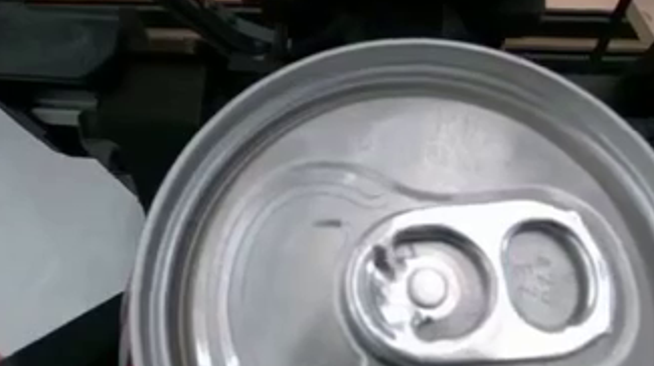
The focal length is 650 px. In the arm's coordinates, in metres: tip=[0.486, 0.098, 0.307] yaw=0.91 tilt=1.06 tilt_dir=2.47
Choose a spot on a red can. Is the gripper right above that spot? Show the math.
Red can: pixel (425, 344)
Going straight down, the gripper lands at: (387, 314)
Offset right in the picture ≈ -0.002 m
Offset up in the picture ≈ -0.027 m
Picture right, in the arm's axes = (cos(yaw), sin(yaw)) = (cos(0.91), sin(0.91)) = (0.614, 0.790)
Picture up, in the arm's axes = (-sin(yaw), cos(yaw)) = (-0.790, 0.614)
Move = offset right × picture right + offset up × picture up = -0.002 × (0.614, 0.790) + (-0.027) × (-0.790, 0.614) = (0.020, -0.018) m
Goal = tip + move = (0.486, 0.098) + (0.020, -0.018) = (0.506, 0.080) m
Distance to move = √(0.020² + (-0.018)²) = 0.027 m
Lined up (within 0.02 m)? 0.027 ≥ 0.02, so no
